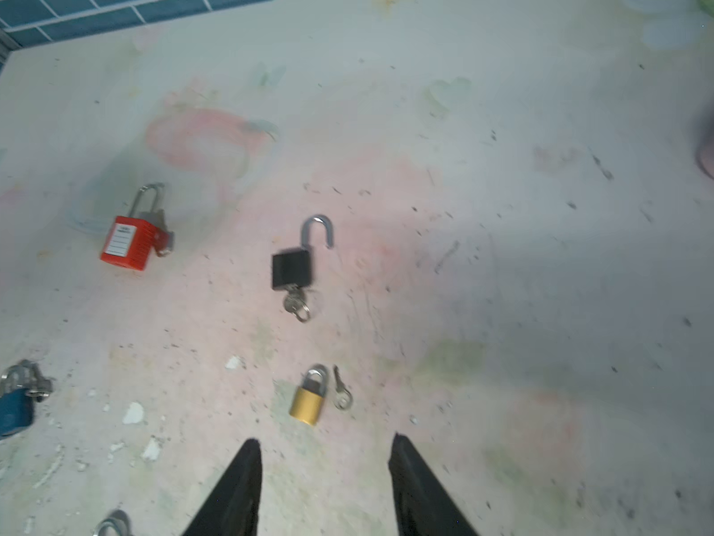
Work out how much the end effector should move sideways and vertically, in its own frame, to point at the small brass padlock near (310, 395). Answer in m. Left 0.006 metres; down 0.079 metres.
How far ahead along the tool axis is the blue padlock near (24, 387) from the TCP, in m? 0.162 metres.
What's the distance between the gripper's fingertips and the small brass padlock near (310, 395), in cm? 12.6 centimetres.
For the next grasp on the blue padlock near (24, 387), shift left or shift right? Left.
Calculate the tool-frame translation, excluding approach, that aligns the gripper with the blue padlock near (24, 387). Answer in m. Left 0.291 metres; down 0.134 metres.
